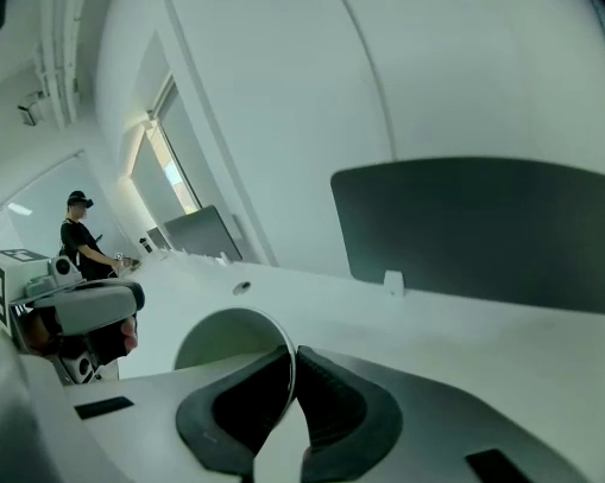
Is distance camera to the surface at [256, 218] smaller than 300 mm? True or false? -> false
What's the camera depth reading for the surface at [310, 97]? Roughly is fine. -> approximately 351 mm
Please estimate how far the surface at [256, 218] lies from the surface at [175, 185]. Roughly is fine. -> approximately 1038 mm
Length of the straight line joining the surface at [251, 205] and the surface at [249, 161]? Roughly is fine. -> approximately 154 mm
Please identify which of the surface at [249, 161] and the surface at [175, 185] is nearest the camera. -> the surface at [249, 161]
